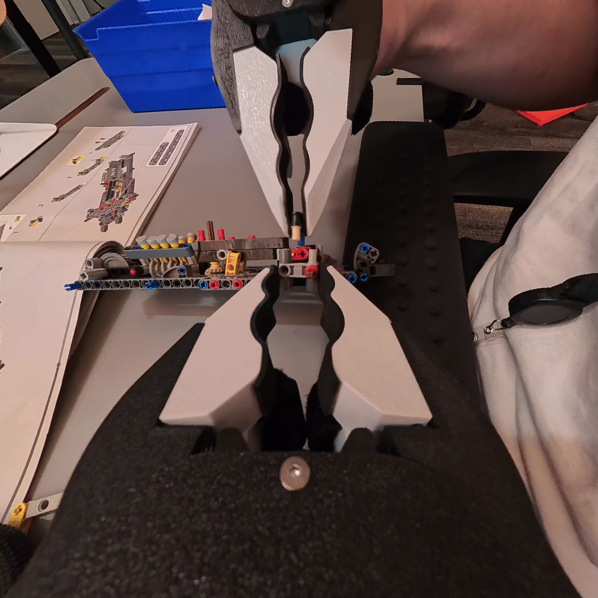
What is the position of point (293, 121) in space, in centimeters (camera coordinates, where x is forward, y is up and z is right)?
(17.4, 12.3, -0.4)

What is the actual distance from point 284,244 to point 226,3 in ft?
0.43

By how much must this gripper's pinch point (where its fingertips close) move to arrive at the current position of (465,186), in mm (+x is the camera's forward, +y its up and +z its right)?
(160, 125, 208)

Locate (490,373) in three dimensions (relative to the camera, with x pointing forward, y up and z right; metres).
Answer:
(0.188, -0.056, 0.144)

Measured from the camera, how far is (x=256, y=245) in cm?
17.5

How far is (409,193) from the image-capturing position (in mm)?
255

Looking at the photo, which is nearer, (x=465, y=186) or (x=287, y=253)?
(x=287, y=253)

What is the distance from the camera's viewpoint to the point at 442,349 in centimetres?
17.2

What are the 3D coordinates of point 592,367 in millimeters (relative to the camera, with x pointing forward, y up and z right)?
(134, -37, 156)

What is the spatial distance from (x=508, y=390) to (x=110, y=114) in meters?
0.66

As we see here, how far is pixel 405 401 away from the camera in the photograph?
6.8cm

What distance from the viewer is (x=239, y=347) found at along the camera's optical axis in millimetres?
84

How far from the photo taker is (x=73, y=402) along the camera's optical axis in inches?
7.49

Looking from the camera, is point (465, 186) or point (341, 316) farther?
point (465, 186)

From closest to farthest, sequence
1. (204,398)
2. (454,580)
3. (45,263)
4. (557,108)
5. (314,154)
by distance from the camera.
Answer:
(454,580), (204,398), (314,154), (45,263), (557,108)

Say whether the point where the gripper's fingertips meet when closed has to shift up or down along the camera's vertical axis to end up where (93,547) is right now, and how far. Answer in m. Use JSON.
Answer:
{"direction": "down", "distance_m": 0.055}

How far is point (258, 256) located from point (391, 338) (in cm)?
11.6

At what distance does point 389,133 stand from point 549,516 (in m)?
0.38

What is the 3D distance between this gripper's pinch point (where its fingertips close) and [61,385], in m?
0.21

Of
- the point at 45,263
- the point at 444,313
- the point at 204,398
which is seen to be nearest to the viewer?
the point at 204,398

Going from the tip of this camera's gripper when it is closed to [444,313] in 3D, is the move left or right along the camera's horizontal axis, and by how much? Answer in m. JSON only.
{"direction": "right", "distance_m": 0.108}

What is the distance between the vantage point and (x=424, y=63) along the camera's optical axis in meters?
0.22

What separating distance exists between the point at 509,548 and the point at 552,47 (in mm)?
357

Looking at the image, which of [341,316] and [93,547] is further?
[341,316]

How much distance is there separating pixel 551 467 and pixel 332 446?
0.12 meters

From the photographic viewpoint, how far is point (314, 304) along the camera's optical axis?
0.22 metres

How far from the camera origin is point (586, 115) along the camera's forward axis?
154.5 cm
